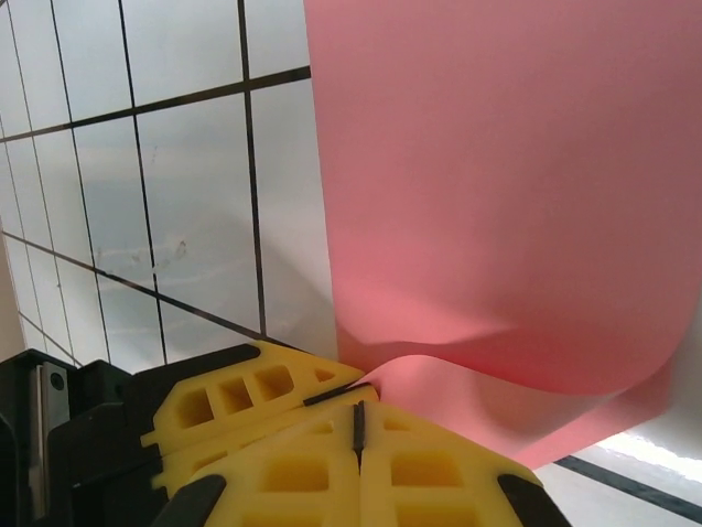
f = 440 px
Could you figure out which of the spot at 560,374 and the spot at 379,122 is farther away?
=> spot at 379,122
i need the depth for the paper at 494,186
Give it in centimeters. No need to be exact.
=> 10
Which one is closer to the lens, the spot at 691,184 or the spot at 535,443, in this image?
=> spot at 691,184
